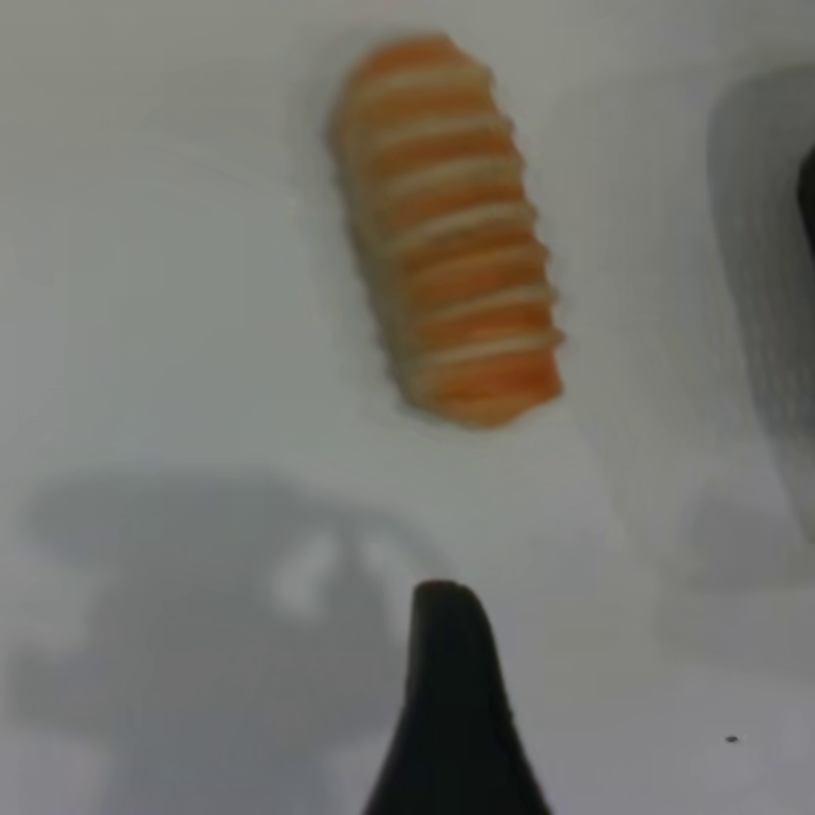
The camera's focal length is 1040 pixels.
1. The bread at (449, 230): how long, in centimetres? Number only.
14.8
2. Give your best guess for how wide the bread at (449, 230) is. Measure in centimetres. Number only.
6.8
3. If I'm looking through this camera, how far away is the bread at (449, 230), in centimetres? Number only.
36.6
